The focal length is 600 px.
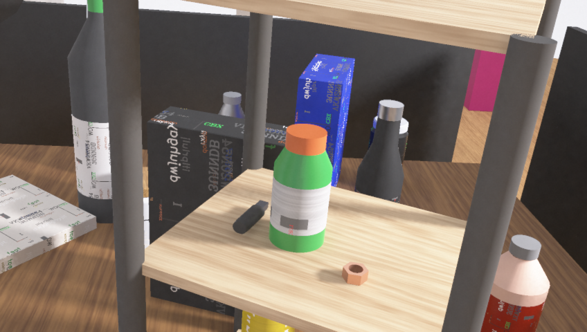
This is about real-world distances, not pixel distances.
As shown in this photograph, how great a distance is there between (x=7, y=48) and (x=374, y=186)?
0.86 meters

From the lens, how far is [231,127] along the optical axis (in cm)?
62.9

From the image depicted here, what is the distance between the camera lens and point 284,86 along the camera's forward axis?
1.29 meters

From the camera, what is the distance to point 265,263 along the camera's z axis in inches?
17.25

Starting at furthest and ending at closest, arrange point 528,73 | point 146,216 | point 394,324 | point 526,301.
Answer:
point 146,216
point 526,301
point 394,324
point 528,73

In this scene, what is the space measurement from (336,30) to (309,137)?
86.6 cm

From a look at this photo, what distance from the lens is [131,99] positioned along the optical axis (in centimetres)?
37.0

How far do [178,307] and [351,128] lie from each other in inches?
28.94

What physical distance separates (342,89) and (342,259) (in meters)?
0.45

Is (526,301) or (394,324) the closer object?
(394,324)

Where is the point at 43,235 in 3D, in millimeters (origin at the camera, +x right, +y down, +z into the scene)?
(-328, 91, 783)

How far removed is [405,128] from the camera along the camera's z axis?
0.98 m

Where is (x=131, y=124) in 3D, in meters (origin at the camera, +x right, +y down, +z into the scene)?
(-0.102, -0.026, 0.377)

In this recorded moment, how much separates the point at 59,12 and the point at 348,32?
582 millimetres

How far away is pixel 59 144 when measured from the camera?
130.0cm

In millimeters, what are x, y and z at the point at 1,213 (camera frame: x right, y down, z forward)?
(-403, 65, 825)

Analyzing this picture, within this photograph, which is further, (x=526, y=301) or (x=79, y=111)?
(x=79, y=111)

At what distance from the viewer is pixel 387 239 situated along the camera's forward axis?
484 millimetres

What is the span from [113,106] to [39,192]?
586mm

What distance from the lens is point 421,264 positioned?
0.45 metres

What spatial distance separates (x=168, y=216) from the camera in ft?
2.18

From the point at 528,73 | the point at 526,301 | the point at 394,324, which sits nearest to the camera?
the point at 528,73
